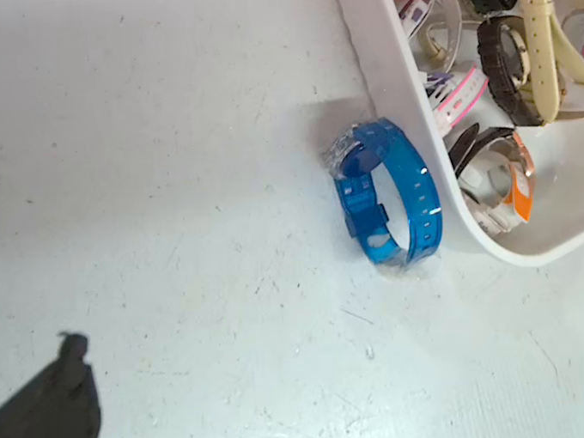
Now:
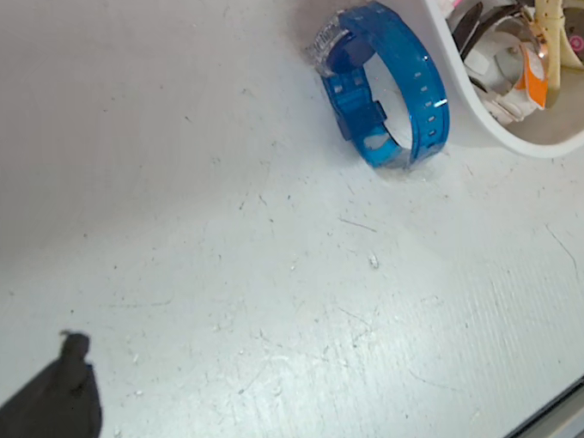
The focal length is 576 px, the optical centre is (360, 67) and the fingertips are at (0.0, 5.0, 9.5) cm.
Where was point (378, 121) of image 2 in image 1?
[381, 222]
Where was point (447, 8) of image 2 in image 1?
[445, 127]
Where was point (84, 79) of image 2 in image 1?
[137, 168]
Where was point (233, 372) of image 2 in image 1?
out of view
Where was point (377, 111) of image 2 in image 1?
[380, 213]
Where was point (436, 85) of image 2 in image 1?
[432, 195]
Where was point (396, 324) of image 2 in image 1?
[386, 414]
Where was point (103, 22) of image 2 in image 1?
[157, 121]
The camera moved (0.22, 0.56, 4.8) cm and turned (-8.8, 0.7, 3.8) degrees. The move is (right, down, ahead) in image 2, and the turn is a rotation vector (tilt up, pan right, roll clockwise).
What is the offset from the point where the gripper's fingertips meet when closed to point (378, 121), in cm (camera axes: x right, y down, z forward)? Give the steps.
Match in image 1: (381, 222)
Lens distortion: small
Without the rotation = (381, 222) rotated by (8.8, -0.7, -3.8) degrees = (381, 129)
Disparity in y = 129 - 121 = 8 px, too small to triangulate
Depth by eye ≈ 27.4 cm
Right of the camera ≈ 0.9 cm
Down from the camera ≈ 2.4 cm
From the fingertips = (right, down, depth) - fingertips = (0.9, 2.4, 27.4) - (0.0, 5.0, 9.5) = (0.9, -2.6, 17.9) cm
Would the fingertips close on that exact spot? no
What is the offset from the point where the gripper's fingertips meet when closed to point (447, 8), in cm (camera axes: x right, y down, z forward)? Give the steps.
Match in image 1: (445, 127)
Lens distortion: small, but non-square pixels can throw off triangulation
Depth by eye ≈ 28.1 cm
Right of the camera ≈ 4.2 cm
Down from the camera ≈ -2.7 cm
From the fingertips = (right, down, depth) - fingertips = (4.2, -2.7, 28.1) - (0.0, 5.0, 9.5) = (4.2, -7.7, 18.6) cm
Would the fingertips close on that exact spot? no
